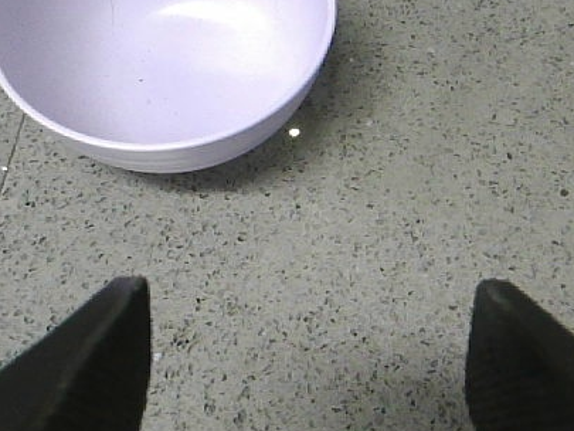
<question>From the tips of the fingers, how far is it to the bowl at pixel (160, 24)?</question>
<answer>I'd put it at 9.2 in.</answer>
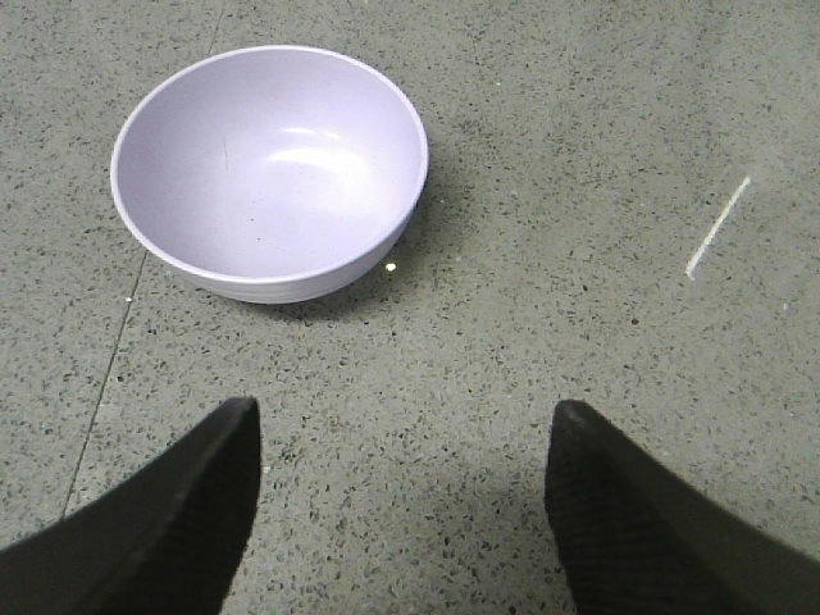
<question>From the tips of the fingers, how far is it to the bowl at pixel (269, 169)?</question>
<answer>I'd put it at 9.2 in.</answer>
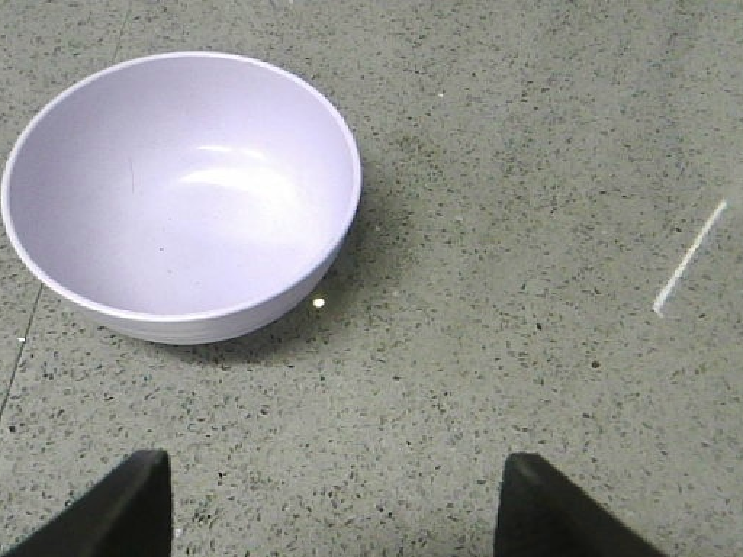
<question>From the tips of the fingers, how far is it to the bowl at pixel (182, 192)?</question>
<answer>I'd put it at 9.2 in.</answer>
